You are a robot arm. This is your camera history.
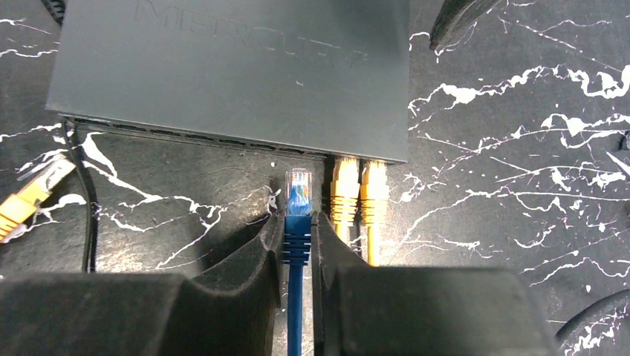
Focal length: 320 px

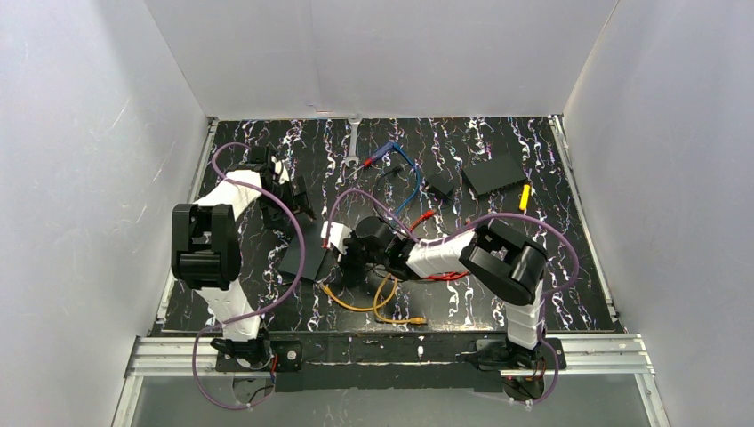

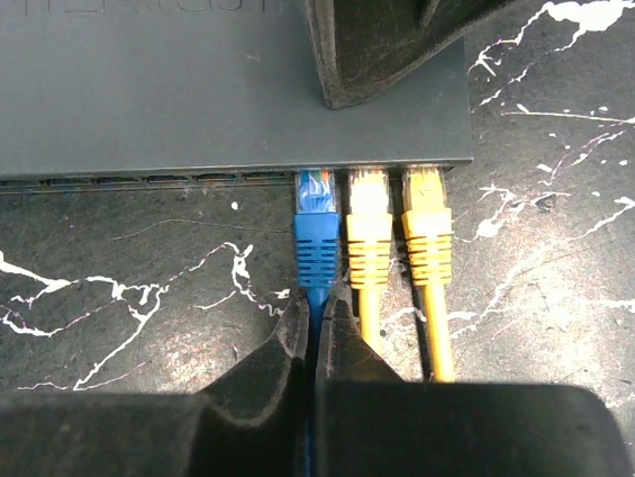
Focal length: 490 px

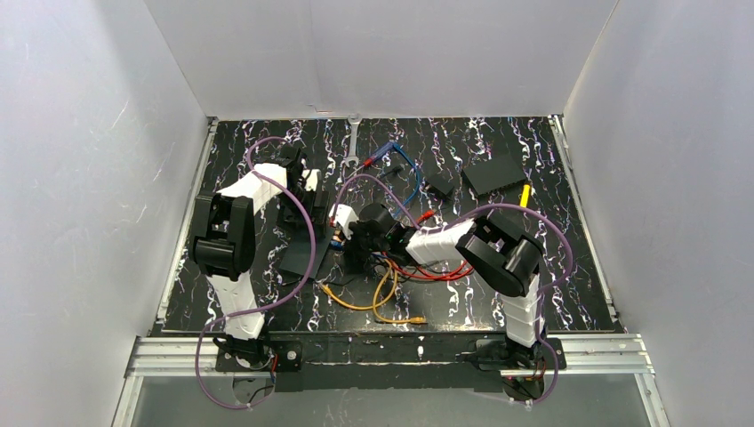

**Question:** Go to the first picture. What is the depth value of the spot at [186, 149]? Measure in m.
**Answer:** 0.158 meters

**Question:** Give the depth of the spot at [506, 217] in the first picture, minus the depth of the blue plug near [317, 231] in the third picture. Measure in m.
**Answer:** 0.075 meters

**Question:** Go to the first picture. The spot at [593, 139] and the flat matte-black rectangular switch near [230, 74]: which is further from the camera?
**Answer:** the spot at [593, 139]

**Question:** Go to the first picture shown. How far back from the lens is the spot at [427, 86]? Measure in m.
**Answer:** 0.208 meters

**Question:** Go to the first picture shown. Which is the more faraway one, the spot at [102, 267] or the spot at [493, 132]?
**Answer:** the spot at [493, 132]

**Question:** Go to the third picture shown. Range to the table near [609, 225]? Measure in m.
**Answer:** 0.156 meters

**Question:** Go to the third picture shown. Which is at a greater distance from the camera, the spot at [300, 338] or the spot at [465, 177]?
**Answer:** the spot at [465, 177]

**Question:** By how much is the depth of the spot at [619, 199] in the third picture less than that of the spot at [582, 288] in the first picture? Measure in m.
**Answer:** 0.071 meters

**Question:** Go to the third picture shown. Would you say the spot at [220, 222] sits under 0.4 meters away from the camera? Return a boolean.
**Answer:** true

